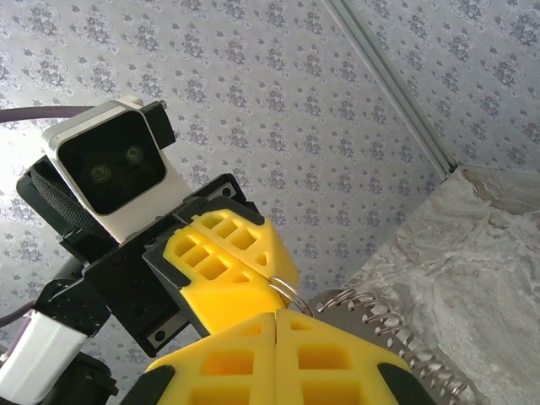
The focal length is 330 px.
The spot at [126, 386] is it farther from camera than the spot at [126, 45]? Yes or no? yes
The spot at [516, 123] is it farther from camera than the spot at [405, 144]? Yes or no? no
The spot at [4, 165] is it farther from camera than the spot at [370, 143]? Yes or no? no
